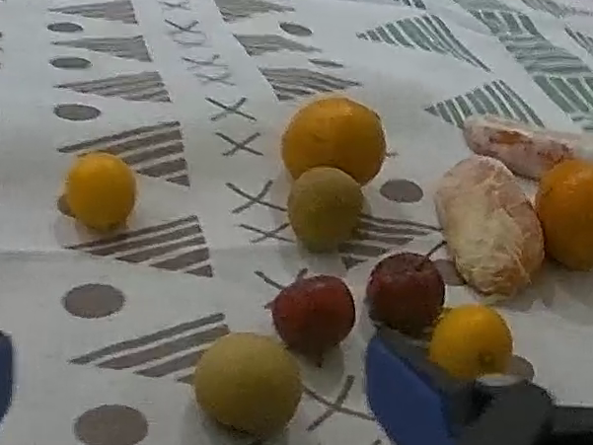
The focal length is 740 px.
[request] If a plate must go to the right of both the yellow-green fruit at pixel x=246, y=383 and the lone small orange at pixel x=99, y=186 in the image, which one must it go beside, the yellow-green fruit at pixel x=246, y=383 or the lone small orange at pixel x=99, y=186?
[reply] the yellow-green fruit
[request] If a cursor that belongs on the lone small orange at pixel x=99, y=186 sat on the large orange at pixel x=333, y=137 instead, which way would it be off, right or left?
[reply] right
